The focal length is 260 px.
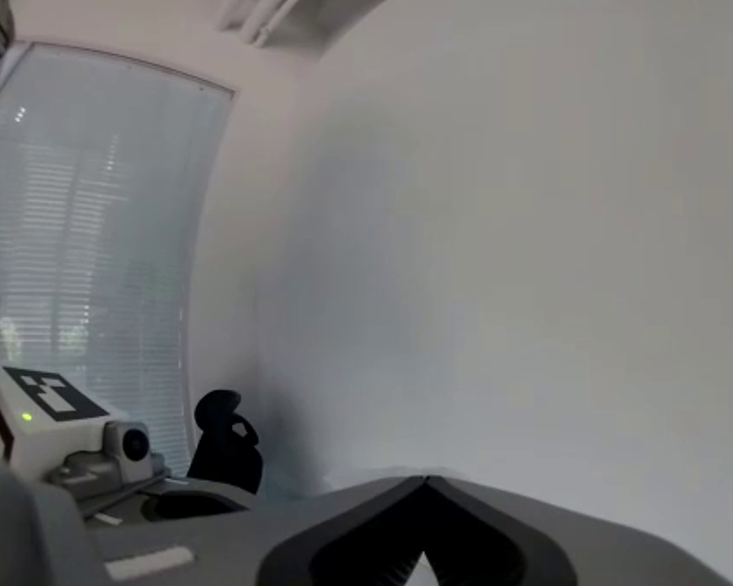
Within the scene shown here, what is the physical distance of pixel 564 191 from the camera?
32.6 centimetres

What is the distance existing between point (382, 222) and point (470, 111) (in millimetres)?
313

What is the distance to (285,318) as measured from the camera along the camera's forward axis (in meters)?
0.94

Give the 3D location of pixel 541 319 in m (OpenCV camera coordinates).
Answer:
(0.253, 0.031, 0.326)

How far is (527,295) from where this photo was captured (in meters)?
0.35

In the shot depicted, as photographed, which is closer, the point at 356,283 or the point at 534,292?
the point at 534,292

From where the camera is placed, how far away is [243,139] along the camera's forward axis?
127.5 centimetres

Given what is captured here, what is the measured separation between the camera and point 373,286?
2.058 feet

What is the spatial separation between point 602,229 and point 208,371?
134.5 centimetres

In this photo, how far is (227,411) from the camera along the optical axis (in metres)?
0.73

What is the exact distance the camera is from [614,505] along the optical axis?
0.17 meters

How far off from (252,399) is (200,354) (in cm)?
30.5

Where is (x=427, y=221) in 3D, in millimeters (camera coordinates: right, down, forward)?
(120, -151, 533)

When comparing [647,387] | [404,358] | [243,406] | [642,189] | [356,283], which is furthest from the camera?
[243,406]

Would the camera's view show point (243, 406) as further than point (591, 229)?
Yes

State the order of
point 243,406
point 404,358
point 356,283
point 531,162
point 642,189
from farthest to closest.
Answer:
1. point 243,406
2. point 356,283
3. point 404,358
4. point 531,162
5. point 642,189

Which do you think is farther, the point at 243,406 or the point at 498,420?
the point at 243,406

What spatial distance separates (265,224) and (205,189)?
1.112 ft

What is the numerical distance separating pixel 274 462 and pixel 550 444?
106.0 centimetres

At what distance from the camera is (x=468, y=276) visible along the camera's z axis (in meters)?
0.44

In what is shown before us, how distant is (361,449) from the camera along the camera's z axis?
58.0 cm

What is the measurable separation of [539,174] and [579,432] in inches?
15.98

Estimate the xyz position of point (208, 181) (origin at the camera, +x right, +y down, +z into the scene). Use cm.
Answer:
(-73.3, -52.9, 116.4)
